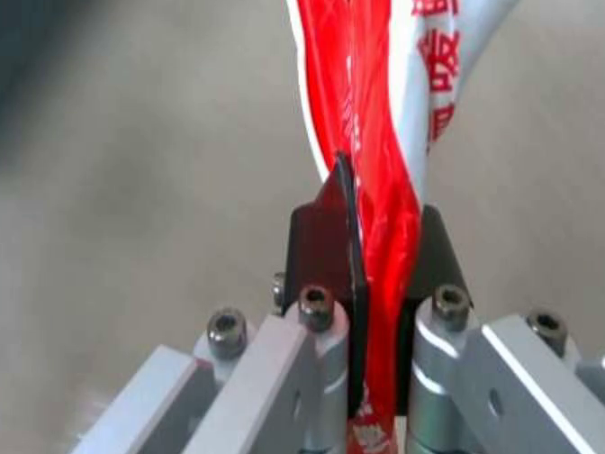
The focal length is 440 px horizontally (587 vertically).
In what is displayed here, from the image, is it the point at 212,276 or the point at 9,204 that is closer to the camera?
the point at 212,276

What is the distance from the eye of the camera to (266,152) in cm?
39.9

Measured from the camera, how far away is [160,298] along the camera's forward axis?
0.396 metres

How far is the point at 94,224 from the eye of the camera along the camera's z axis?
1.554ft

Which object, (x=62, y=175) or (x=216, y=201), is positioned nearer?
(x=216, y=201)

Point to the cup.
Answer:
(397,26)

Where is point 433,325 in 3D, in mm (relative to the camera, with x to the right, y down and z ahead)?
(28, 16, 92)

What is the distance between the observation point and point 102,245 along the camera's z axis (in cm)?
45.6

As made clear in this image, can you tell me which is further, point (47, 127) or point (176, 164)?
point (47, 127)

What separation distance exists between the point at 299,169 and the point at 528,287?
0.627 feet

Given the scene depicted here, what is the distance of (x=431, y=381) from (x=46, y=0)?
689 mm

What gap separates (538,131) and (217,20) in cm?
35.5

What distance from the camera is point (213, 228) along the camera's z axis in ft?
1.296

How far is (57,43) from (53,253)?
0.286m

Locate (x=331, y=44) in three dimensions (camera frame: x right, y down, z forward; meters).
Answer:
(0.008, -0.038, 0.121)

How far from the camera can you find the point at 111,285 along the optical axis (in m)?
0.432

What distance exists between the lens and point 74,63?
605mm

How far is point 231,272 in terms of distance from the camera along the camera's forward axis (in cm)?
37.0
